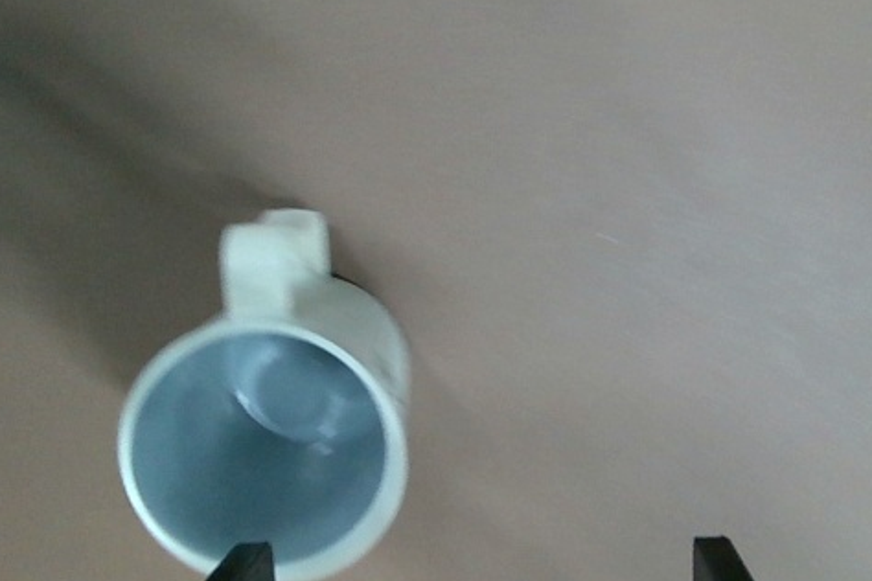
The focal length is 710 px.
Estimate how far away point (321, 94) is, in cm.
27.8
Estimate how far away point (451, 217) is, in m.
0.29
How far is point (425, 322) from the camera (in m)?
0.30
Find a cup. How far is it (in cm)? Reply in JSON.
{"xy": [262, 425], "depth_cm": 29.3}
